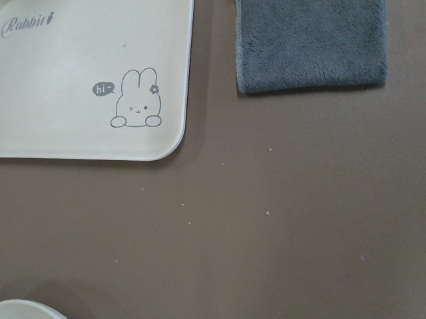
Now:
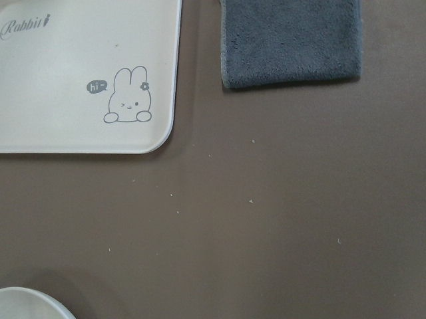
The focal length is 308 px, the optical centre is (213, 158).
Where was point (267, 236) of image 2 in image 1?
[286, 250]
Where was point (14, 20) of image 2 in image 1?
[15, 18]
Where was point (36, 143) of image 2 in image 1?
[39, 147]
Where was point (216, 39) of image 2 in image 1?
[231, 41]
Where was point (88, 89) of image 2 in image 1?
[94, 91]
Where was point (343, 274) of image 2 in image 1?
[367, 292]
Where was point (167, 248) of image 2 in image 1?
[178, 260]
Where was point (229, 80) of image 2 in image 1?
[246, 85]
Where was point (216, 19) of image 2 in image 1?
[231, 20]
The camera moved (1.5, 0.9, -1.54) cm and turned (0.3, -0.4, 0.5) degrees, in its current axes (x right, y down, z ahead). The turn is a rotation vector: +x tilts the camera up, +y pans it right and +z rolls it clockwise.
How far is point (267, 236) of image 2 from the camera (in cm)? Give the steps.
Match in image 1: (286, 250)
Lens distortion: small
Without the rotation = (286, 250) rotated by (-0.3, 0.4, -0.5) degrees = (289, 251)
Parallax in x = 289 - 267 = 22 px
Pixels from centre = 289 - 213 = 76 px
Depth = (focal length * move right - pixels from centre * move ahead) / parallax = (308 * 1.5 - 76 * (-1.54)) / 22 = (462 - (-117.04)) / 22 = 579.04 / 22 = 26.3 cm
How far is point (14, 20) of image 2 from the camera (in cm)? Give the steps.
Match in image 1: (15, 18)
Lens distortion: small
Without the rotation = (15, 18) rotated by (-0.3, 0.4, -0.5) degrees = (17, 22)
Parallax in x = 17 - 14 = 3 px, too small to triangulate
Estimated depth ~ 42.4 cm
